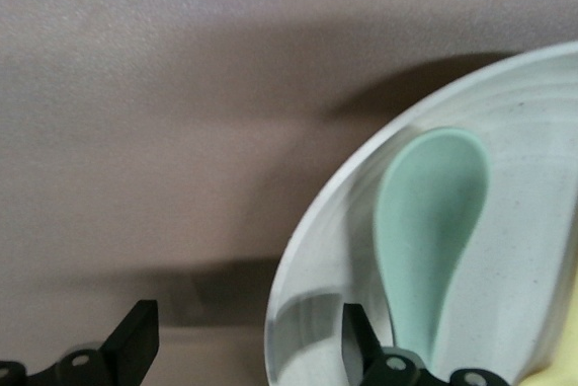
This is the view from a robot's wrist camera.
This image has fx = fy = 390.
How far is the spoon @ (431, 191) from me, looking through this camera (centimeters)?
13.7 centimeters
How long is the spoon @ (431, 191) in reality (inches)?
2.8 inches
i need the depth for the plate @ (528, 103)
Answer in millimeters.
133 millimeters
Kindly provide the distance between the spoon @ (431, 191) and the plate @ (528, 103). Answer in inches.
1.7 inches
